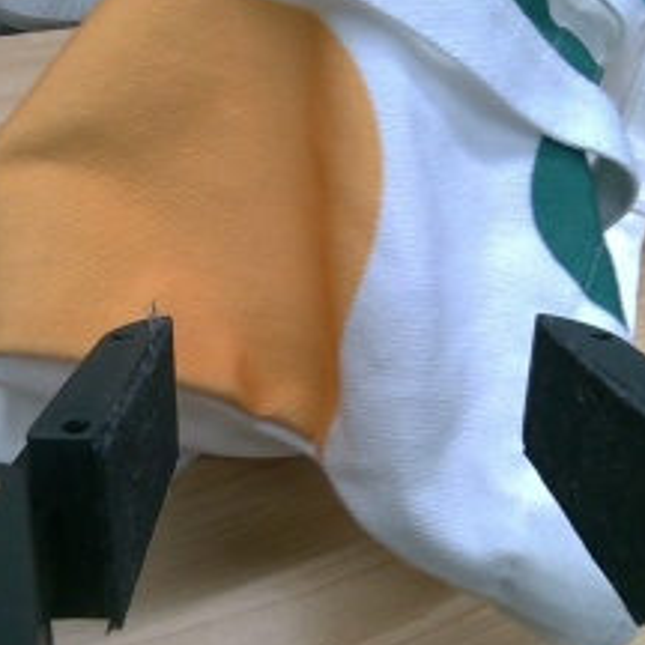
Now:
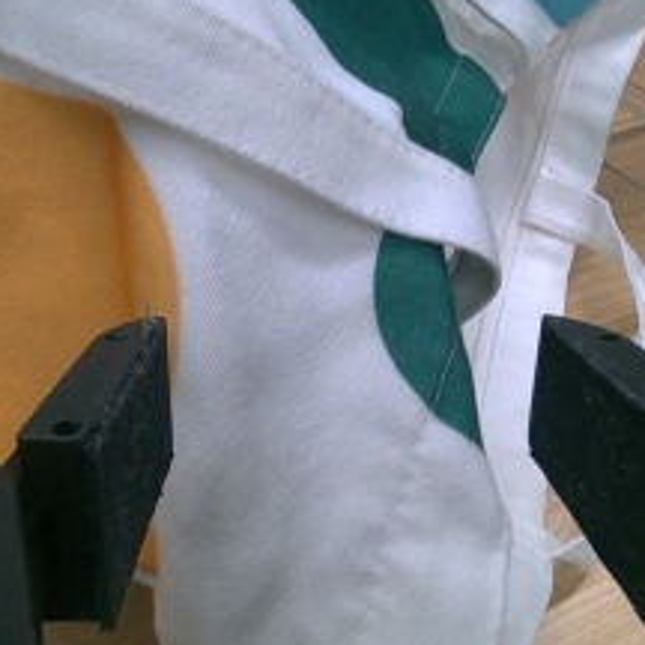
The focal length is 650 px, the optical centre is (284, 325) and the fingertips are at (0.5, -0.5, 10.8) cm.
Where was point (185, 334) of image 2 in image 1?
[387, 195]
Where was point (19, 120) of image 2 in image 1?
[225, 14]
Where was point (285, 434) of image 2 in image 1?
[460, 298]
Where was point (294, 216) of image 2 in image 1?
[467, 116]
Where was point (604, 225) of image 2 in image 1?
out of view
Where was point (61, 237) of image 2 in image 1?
[248, 123]
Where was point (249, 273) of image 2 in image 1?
[435, 155]
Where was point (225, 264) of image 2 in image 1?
[419, 142]
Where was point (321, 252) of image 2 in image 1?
[487, 151]
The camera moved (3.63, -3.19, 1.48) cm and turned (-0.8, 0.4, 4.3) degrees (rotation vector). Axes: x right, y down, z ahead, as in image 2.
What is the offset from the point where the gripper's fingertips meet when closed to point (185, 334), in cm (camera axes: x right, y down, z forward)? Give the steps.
Same point in image 1: (387, 195)
Lens distortion: small
Without the rotation = (387, 195) rotated by (0.8, -0.4, -4.3) degrees = (372, 178)
Shift in x = 372 - 185 = 187 px
Pixels from centre = 372 - 284 = 88 px
Depth = (focal length × move right - pixels from centre × move ahead) / shift = (650 × 3.63 - 88 × 1.48) / 187 = (2359.5 - 130.24) / 187 = 2229.26 / 187 = 11.9 cm
Right of the camera = (x - centre x) × depth / focal length = (185 - 284) × 11.9 / 650 = -1.8 cm
Down from the camera = (y - centre y) × depth / focal length = (334 - 325) × 11.9 / 650 = 0.2 cm
From the fingertips = (right, down, depth) - fingertips = (-1.8, 0.2, 11.9) - (0.5, -0.5, 10.8) = (-2.3, 0.7, 1.1) cm
Between the fingers? maybe
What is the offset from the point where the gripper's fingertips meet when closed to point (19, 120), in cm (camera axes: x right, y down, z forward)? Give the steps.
Same point in image 1: (225, 14)
Lens distortion: small
Without the rotation = (225, 14) rotated by (0.8, -0.4, -4.3) degrees = (196, 8)
Shift in x = 196 - 19 = 177 px
Pixels from centre = 196 - 284 = -88 px
Depth = (focal length × move right - pixels from centre × move ahead) / shift = (650 × 3.63 - (-88) × 1.48) / 177 = (2359.5 - (-130.24)) / 177 = 2489.74 / 177 = 14.1 cm
Right of the camera = (x - centre x) × depth / focal length = (19 - 284) × 14.1 / 650 = -5.7 cm
Down from the camera = (y - centre y) × depth / focal length = (120 - 325) × 14.1 / 650 = -4.4 cm
From the fingertips = (right, down, depth) - fingertips = (-5.7, -4.4, 14.1) - (0.5, -0.5, 10.8) = (-6.2, -3.9, 3.3) cm
Between the fingers? no
